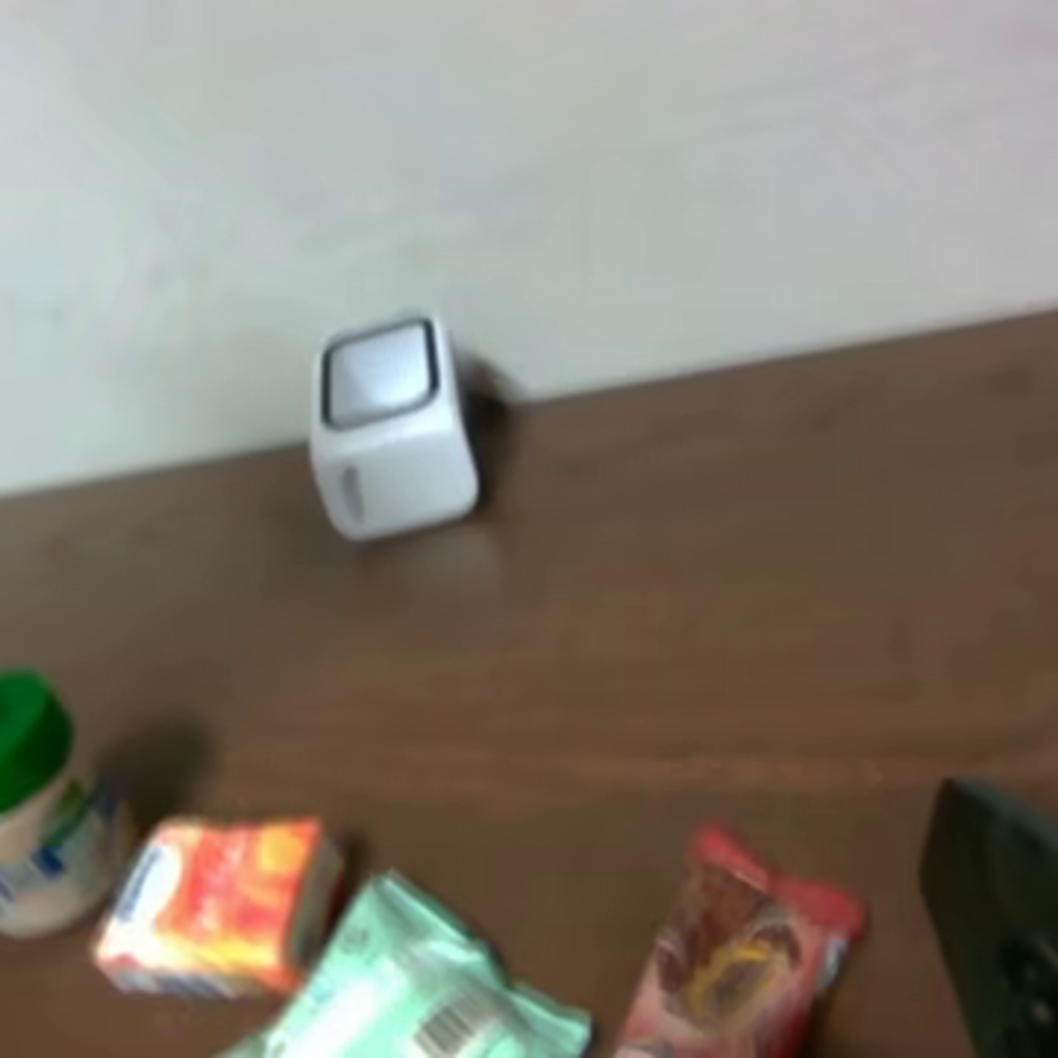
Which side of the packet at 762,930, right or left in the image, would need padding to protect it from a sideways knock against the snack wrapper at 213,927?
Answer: left
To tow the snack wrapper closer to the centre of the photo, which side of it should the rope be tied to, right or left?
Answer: right
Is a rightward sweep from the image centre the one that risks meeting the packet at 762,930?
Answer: yes
